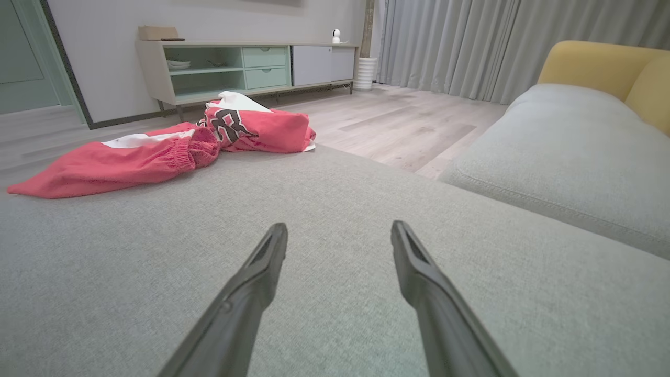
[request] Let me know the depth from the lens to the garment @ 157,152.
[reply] roughly 0.33 m
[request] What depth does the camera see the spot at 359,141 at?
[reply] roughly 1.63 m
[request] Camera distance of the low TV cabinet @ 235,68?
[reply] roughly 1.89 m
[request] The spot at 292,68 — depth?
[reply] roughly 2.23 m
